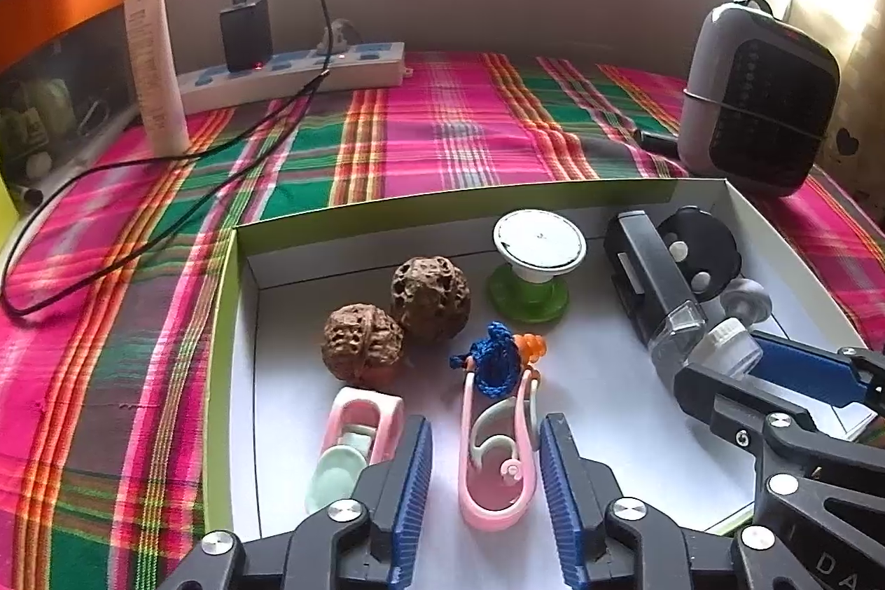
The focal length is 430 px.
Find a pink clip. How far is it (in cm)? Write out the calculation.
Pixel: (493, 484)
Endpoints: (459, 449), (533, 449)
Size in pixels = 533 - 459 = 74 px
Actual size: about 2.0 cm
Depth = focal length * actual size / size in pixels = 430 * 2.0 / 74 = 11.6 cm
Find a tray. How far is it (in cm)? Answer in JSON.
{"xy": [292, 269], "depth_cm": 16.5}
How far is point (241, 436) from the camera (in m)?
0.115
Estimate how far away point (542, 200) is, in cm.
18.1
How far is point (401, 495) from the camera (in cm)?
8.4
